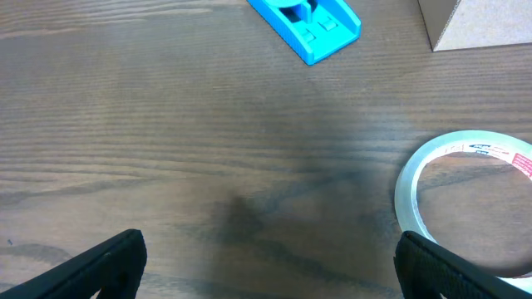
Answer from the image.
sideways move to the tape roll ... Right 139 mm.
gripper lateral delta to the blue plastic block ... Right 42 mm.
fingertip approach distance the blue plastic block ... 181 mm.
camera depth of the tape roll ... 162 mm.
